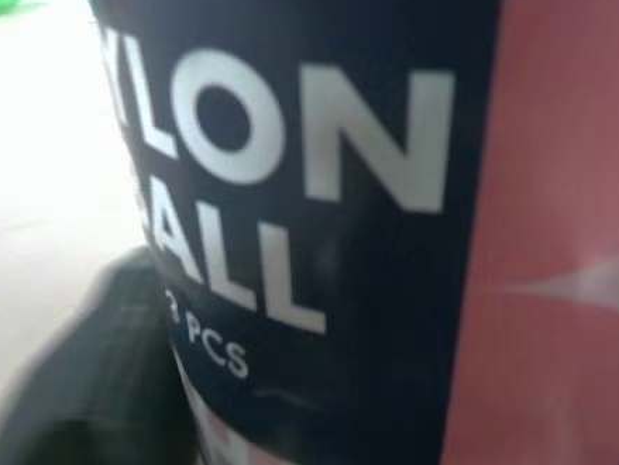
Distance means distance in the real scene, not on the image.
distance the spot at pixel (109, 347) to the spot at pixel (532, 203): 1.8 inches
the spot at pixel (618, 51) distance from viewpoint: 1.5 inches
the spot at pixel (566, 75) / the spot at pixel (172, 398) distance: 2.1 inches
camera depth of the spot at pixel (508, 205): 1.6 inches
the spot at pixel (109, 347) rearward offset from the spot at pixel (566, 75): 1.0 inches
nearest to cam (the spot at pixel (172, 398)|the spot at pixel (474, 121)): The spot at pixel (474, 121)
